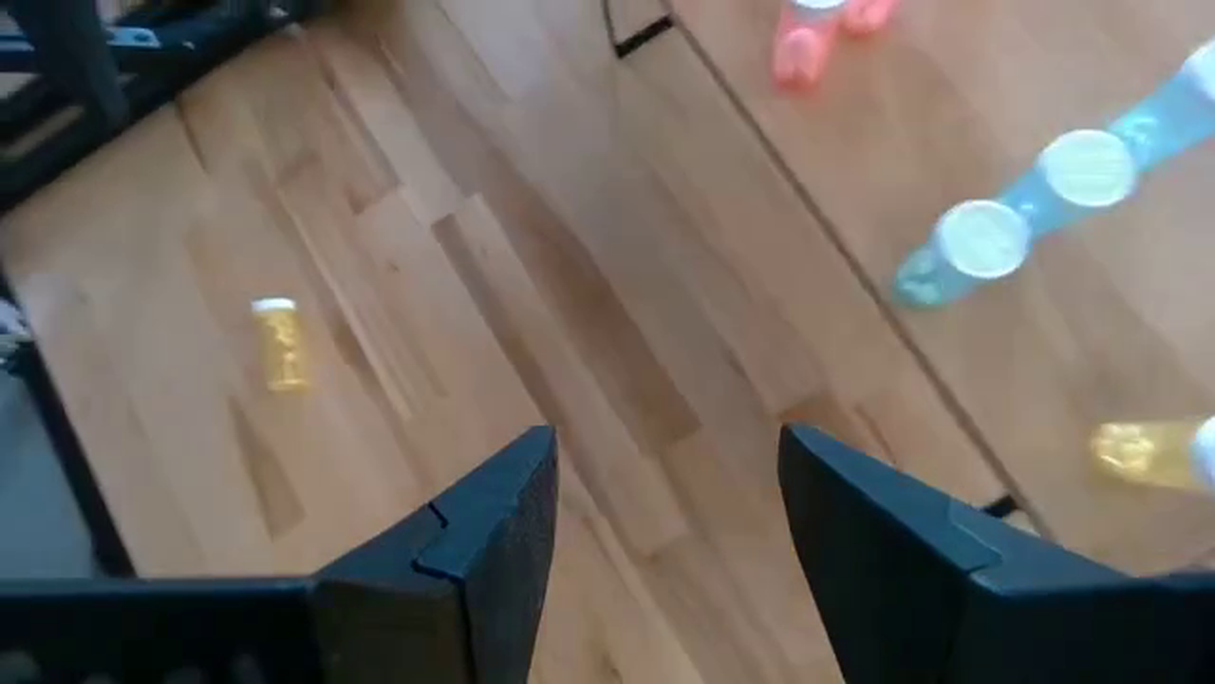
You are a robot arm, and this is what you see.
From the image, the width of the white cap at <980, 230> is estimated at 2.7 cm.
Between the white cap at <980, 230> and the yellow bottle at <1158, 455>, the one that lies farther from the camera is the yellow bottle.
